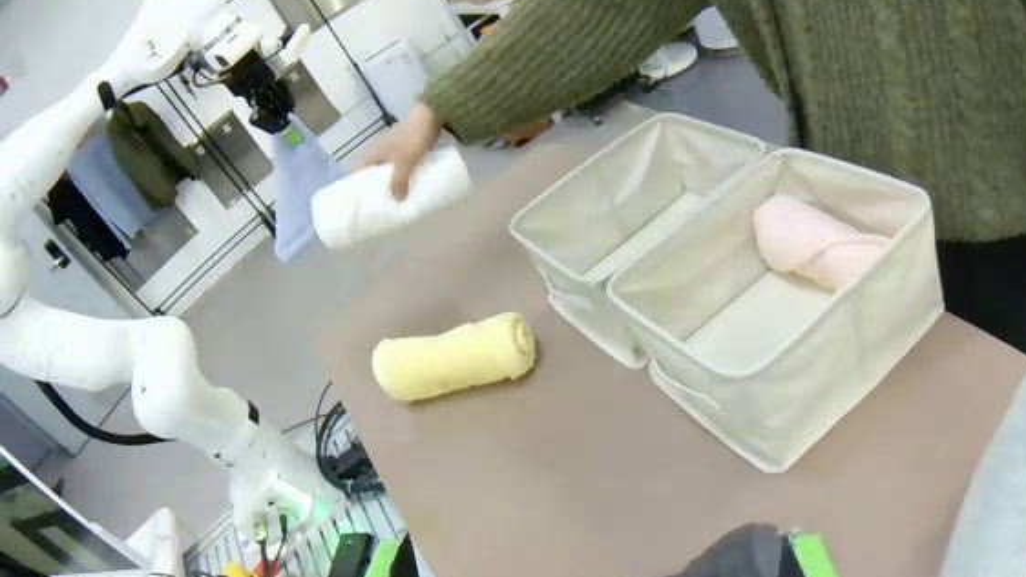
Prompt: How far is the yellow roll located at x=488, y=351 away from the pink roll located at x=806, y=241? Report lengths in m.
Response: ~0.396 m

Prompt: Please check if the yellow roll located at x=488, y=351's width goes beyond 0.1 m. (Y/N)
Response: N

Prompt: How far away from the viewer does the pink roll located at x=806, y=241 sit? Report lengths in m.
Response: ~0.684 m

